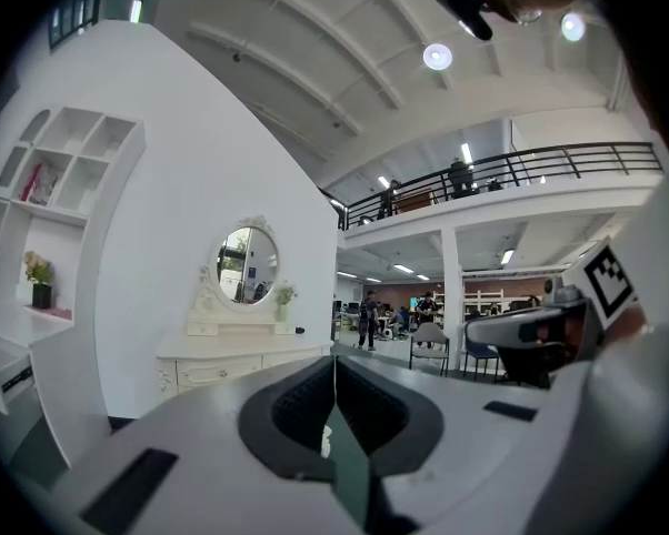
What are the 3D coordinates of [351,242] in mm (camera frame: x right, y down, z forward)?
(455, -662, 4360)

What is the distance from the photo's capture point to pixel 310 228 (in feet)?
5.25

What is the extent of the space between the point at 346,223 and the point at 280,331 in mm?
3960

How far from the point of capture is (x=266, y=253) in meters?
1.25

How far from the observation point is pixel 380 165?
4.84 metres

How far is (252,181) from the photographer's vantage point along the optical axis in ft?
3.88

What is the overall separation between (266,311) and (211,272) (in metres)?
0.47

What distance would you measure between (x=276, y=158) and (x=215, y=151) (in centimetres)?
55.9

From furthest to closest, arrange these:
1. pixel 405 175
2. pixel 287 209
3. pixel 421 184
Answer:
pixel 405 175, pixel 421 184, pixel 287 209

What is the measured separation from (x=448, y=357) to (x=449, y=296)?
1.04 m

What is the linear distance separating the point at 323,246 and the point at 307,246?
229 mm

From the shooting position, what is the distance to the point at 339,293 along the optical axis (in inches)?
221.15

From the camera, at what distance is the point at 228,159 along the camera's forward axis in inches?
40.84

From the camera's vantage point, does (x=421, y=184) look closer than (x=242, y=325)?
No

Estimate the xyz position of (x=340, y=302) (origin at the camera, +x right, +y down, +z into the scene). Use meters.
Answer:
(0.208, 1.187, 5.559)

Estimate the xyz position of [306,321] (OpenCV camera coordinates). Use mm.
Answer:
(-251, 479, 1423)

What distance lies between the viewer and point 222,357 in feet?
1.95

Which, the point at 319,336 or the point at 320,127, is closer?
the point at 319,336

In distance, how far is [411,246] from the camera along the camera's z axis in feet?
13.75

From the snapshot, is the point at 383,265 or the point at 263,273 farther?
the point at 383,265

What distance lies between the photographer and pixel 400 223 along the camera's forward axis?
3354mm

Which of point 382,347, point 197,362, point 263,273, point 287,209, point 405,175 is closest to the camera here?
point 197,362

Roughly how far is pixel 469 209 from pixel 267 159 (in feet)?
10.19
